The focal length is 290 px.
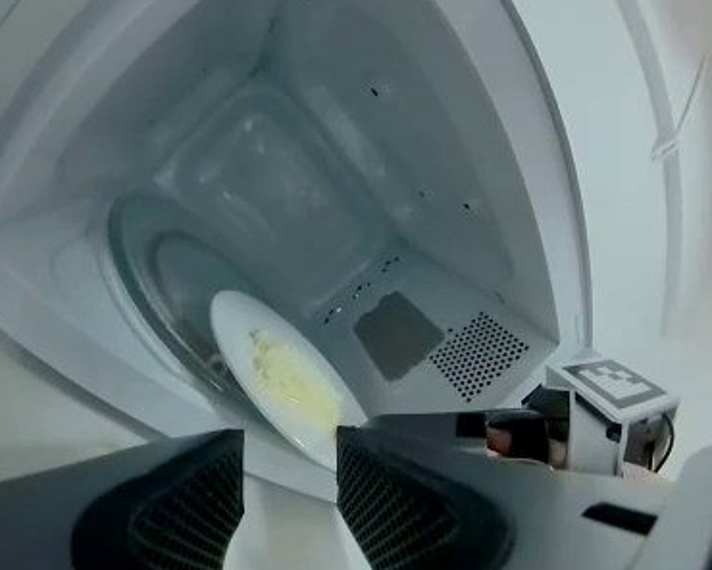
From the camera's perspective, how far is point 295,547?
150mm

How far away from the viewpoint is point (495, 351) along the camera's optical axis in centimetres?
23.2

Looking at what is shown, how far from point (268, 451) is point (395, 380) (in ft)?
0.48

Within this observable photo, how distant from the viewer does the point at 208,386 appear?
0.408ft

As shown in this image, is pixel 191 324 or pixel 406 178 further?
pixel 406 178

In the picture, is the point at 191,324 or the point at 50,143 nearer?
the point at 50,143

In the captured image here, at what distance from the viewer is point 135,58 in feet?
0.24

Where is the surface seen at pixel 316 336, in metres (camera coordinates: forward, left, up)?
(0.366, 0.049, -0.066)

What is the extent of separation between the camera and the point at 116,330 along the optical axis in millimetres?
99

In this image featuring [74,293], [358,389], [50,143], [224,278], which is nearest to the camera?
[50,143]

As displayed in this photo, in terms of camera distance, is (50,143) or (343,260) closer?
(50,143)

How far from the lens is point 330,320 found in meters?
0.38

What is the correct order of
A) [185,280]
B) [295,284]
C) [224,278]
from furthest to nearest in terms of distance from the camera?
[295,284] → [224,278] → [185,280]

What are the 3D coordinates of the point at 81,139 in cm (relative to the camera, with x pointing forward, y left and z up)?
(8.5, 11.7, 6.6)

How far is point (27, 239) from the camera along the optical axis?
7.3 centimetres

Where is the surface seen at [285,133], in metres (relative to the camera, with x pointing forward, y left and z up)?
(0.306, 0.076, 0.176)

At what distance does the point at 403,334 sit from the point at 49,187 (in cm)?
29.9

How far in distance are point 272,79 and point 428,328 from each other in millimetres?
309

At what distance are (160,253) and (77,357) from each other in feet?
0.33

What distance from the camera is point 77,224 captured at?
0.10m

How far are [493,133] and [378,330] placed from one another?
238mm

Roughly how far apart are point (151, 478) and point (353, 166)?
1.110 feet

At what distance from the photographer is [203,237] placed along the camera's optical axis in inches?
10.58
